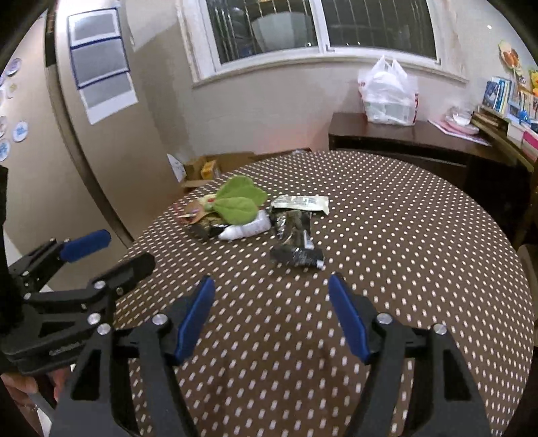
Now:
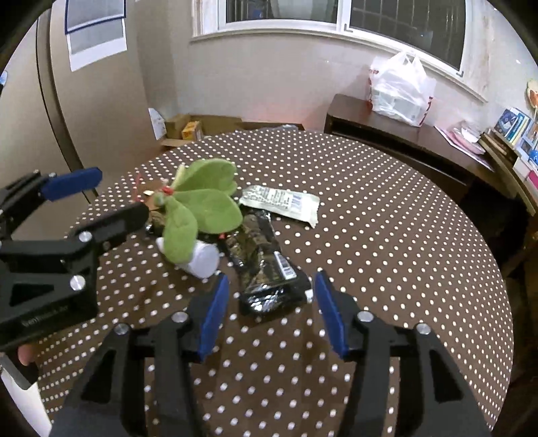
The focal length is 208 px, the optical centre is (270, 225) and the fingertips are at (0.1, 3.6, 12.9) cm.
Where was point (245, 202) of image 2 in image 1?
[276, 205]
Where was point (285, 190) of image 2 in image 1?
[302, 196]
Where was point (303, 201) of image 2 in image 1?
[317, 200]
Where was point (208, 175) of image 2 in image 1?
[238, 187]
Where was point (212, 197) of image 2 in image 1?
[244, 203]
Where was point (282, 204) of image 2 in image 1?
[302, 202]
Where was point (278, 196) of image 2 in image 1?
[298, 199]
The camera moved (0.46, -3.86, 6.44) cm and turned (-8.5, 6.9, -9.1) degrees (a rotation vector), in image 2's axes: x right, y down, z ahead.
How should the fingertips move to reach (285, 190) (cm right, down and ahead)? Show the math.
Match in image 1: (302, 196)
Lens distortion: small
Without the rotation = (302, 196) rotated by (8.5, -6.9, 9.1) degrees = (284, 168)
Shift in y = 168 - 190 = -22 px
Pixels from centre = 168 - 225 = -57 px
Depth = (focal length * move down - pixels from centre * move ahead) / shift = (208 * (-3.86) - (-57) * 6.44) / (-22) = (-802.88 - (-367.08)) / (-22) = -435.8 / (-22) = 19.8 cm
Right of the camera = (x - centre x) * depth / focal length = (285 - 270) * 19.8 / 208 = 1.4 cm
Down from the camera = (y - centre y) * depth / focal length = (190 - 225) * 19.8 / 208 = -3.3 cm
Offset = (right, down, depth) - fingertips = (1.4, -3.3, 19.8) - (0.1, 3.6, 12.9) = (1.3, -6.9, 6.9) cm
Would the fingertips close on that exact spot? no
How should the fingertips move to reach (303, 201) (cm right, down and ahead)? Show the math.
Match in image 1: (317, 200)
Lens distortion: small
Without the rotation = (317, 200) rotated by (8.5, -6.9, 9.1) degrees = (298, 175)
Shift in y = 175 - 201 = -26 px
Pixels from centre = 175 - 225 = -50 px
Depth = (focal length * move down - pixels from centre * move ahead) / shift = (208 * (-3.86) - (-50) * 6.44) / (-26) = (-802.88 - (-322)) / (-26) = -480.88 / (-26) = 18.5 cm
Right of the camera = (x - centre x) * depth / focal length = (303 - 270) * 18.5 / 208 = 2.9 cm
Down from the camera = (y - centre y) * depth / focal length = (201 - 225) * 18.5 / 208 = -2.1 cm
Offset = (right, down, depth) - fingertips = (2.9, -2.1, 18.5) - (0.1, 3.6, 12.9) = (2.8, -5.7, 5.6) cm
Would the fingertips close on that exact spot? no
